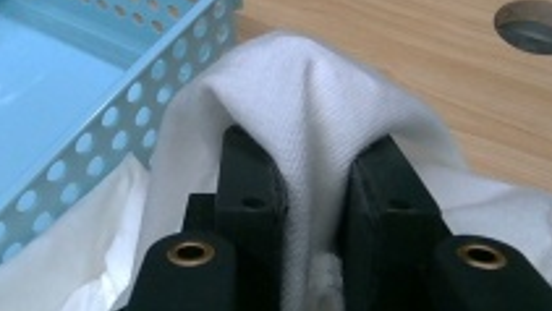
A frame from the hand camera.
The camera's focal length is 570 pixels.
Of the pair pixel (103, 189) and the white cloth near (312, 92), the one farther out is pixel (103, 189).
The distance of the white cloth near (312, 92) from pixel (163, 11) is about 0.242 m.
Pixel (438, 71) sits 0.322 m from the camera.
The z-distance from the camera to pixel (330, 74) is 0.092 m.
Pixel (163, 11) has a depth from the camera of 0.312 m.
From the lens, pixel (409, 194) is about 0.080 m away.
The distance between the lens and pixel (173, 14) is 0.309 m.
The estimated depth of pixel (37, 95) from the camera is 0.326 m.
